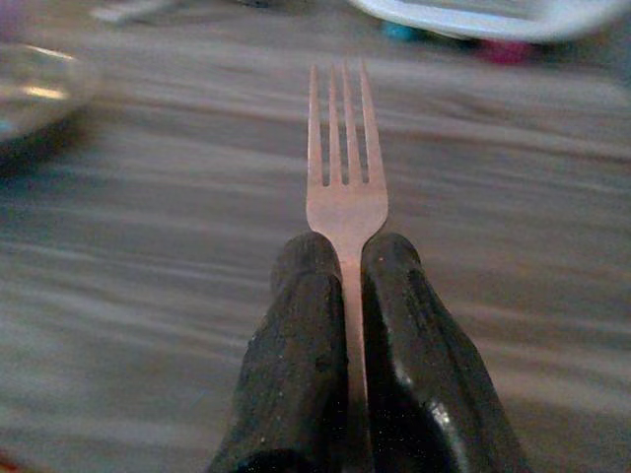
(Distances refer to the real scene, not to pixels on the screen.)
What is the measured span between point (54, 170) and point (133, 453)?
0.466ft

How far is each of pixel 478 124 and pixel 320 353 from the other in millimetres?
203

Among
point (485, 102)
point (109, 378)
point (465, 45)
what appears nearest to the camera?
point (109, 378)

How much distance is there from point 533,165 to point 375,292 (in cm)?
15.9

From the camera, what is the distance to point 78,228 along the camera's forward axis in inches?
6.15

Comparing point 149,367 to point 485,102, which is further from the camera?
point 485,102

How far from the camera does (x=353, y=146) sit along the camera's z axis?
0.146 metres

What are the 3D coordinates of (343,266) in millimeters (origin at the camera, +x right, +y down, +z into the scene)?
(7, 9, 102)

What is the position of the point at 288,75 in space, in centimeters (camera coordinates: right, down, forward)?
(-1.9, -10.8, 27.8)

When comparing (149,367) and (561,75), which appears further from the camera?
(561,75)

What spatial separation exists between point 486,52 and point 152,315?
0.314 meters

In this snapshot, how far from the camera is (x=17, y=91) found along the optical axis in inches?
9.27

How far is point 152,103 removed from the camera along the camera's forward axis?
241mm

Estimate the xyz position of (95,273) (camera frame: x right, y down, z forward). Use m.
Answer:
(-0.077, 0.015, 0.138)

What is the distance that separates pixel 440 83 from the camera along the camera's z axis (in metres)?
0.269

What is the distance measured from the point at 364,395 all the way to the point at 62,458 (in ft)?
0.253

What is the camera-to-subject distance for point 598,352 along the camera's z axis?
0.380ft

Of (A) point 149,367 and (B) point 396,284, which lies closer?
(B) point 396,284

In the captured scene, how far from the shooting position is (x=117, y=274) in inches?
5.43

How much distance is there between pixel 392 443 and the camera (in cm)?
6.4

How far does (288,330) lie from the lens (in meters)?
0.063

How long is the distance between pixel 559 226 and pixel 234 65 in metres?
0.239

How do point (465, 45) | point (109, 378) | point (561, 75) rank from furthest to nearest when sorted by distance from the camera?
point (465, 45) > point (561, 75) > point (109, 378)
